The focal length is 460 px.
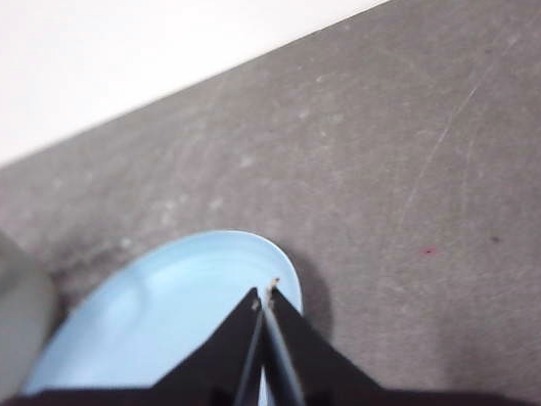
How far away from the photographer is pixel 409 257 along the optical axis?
28.4cm

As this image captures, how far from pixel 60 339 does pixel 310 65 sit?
450mm

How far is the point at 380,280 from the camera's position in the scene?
280 millimetres

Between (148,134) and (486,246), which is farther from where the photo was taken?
(148,134)

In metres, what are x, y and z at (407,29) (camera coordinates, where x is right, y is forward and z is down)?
(0.166, 0.567, -0.211)

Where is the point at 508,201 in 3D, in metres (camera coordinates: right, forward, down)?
(0.145, 0.285, -0.001)

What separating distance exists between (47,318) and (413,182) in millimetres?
288

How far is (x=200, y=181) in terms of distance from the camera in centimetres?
49.0

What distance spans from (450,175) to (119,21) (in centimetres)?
62.6

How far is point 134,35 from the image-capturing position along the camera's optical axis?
29.94 inches

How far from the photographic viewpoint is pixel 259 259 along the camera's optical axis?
1.060 ft

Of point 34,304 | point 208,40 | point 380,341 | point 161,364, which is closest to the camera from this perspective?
point 380,341

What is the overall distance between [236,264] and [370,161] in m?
0.141

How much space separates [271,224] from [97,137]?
1.748 feet

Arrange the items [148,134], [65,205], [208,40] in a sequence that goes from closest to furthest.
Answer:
[65,205], [148,134], [208,40]

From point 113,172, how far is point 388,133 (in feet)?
1.272

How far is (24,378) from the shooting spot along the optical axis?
0.308 m

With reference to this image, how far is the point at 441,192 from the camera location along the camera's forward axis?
12.43 inches

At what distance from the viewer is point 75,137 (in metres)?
0.858

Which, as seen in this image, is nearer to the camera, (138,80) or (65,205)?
(65,205)

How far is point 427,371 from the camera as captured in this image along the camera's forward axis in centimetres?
22.4

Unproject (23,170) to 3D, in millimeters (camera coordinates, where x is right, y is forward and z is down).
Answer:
(-450, 839, -60)

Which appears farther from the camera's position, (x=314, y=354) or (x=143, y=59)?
(x=143, y=59)
